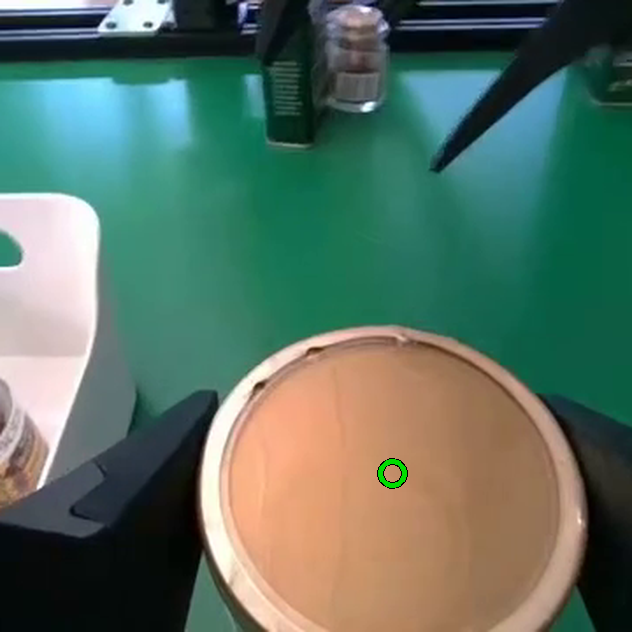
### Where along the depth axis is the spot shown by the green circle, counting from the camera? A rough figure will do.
approx. 3 inches

